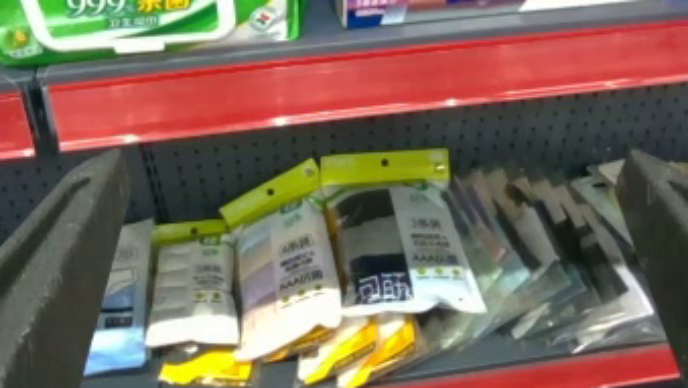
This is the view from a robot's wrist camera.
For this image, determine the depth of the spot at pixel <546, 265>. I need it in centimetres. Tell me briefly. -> Around 74.8 centimeters.
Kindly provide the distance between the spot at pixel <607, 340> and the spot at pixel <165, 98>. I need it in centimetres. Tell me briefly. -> About 54.0 centimeters, straight-line.
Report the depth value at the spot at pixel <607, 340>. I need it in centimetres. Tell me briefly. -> Somewhere near 71.5 centimeters.
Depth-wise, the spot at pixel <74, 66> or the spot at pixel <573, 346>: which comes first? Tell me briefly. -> The spot at pixel <74, 66> is nearer the lens.
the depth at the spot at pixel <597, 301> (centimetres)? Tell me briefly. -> About 72.8 centimeters from the camera.
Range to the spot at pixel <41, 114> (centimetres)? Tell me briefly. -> Around 39.8 centimeters.
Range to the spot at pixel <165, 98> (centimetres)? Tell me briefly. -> It's roughly 40.0 centimeters from the lens.
